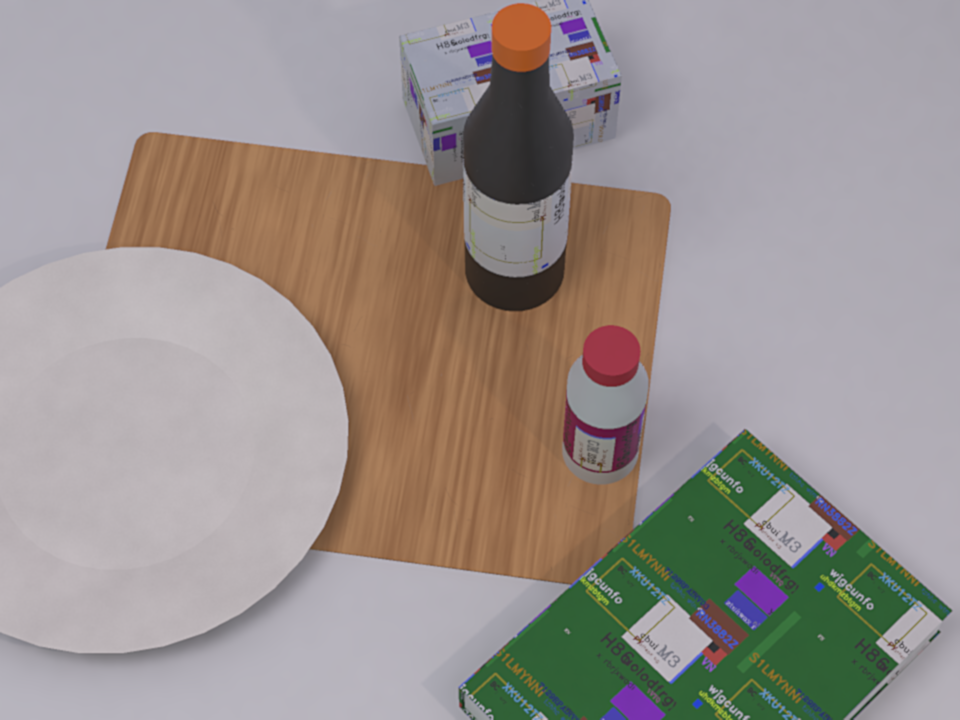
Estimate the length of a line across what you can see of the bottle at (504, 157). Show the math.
Actual size ≈ 5.9 cm
Opposite edges: (463, 157), (572, 157)
Size in the image = 572 − 463 = 109 px
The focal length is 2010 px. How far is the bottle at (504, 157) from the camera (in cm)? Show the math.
Depth = focal length × actual size ÷ size in the image = 2010 × 5.9 ÷ 109 = 108.8 cm
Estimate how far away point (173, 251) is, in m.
1.193
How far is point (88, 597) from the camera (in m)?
1.095
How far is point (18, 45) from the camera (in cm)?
129.2
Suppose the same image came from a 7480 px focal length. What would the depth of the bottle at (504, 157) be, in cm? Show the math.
Depth = focal length × actual size ÷ size in the image = 7480 × 5.9 ÷ 109 = 404.9 cm
